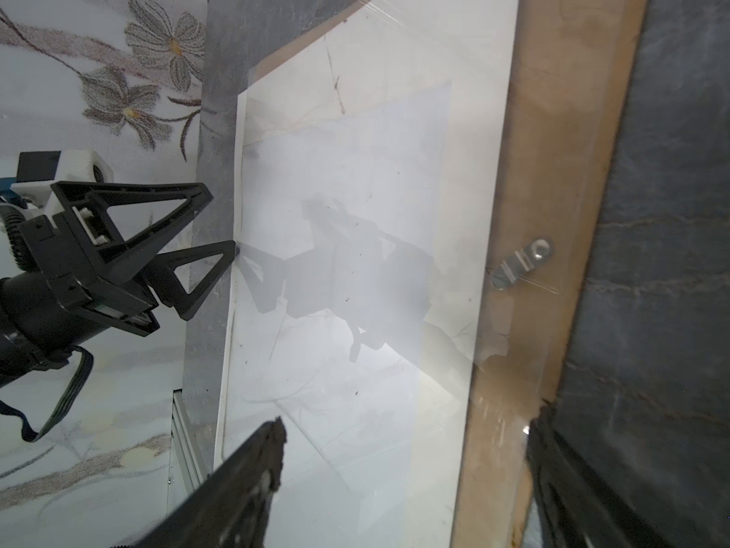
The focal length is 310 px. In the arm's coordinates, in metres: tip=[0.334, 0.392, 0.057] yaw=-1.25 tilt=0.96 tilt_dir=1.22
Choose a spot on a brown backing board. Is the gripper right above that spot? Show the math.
Brown backing board: pixel (576, 44)
Going straight down, the gripper lands at: (467, 407)
Gap right in the picture ≈ 0.043 m
Gap up in the picture ≈ 0.112 m
Picture right, in the arm's axes = (cos(yaw), sin(yaw)) = (cos(-1.25), sin(-1.25)) = (0.315, -0.949)
Picture up, in the arm's axes = (-sin(yaw), cos(yaw)) = (0.949, 0.315)
Move = gap right × picture right + gap up × picture up = 0.043 × (0.315, -0.949) + 0.112 × (0.949, 0.315) = (0.120, -0.006) m
Goal = tip + move = (0.334, 0.392) + (0.120, -0.006) = (0.454, 0.386) m
Distance to move = √(0.120² + (-0.006)²) = 0.120 m
Lined up (within 0.02 m)? 0.120 ≥ 0.02, so no
